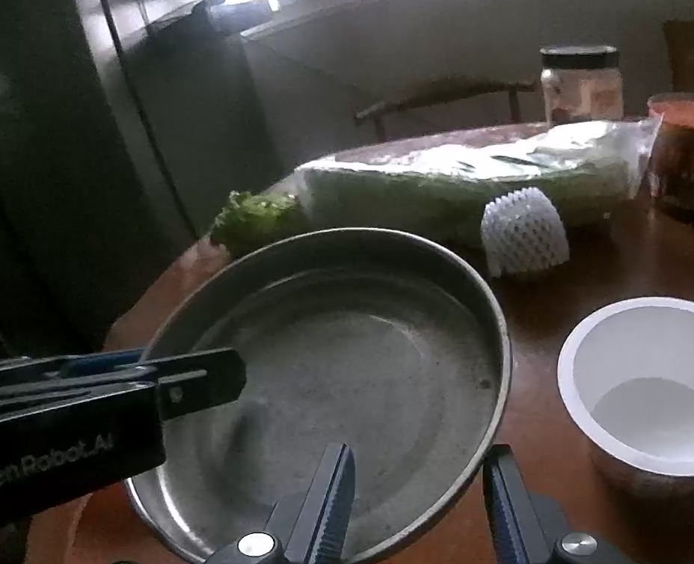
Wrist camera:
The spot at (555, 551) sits 6.7 cm from the camera.
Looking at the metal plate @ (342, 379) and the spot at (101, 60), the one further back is the spot at (101, 60).
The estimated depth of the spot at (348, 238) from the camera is 19.1 cm.
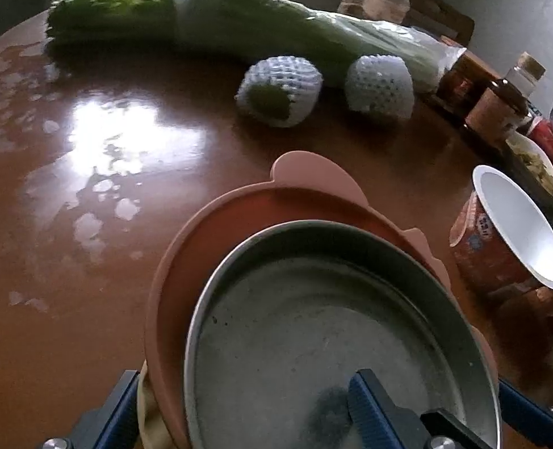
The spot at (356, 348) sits 12.8 cm from the camera.
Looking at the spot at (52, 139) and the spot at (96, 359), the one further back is the spot at (52, 139).
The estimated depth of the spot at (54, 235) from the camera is 15.1 cm.
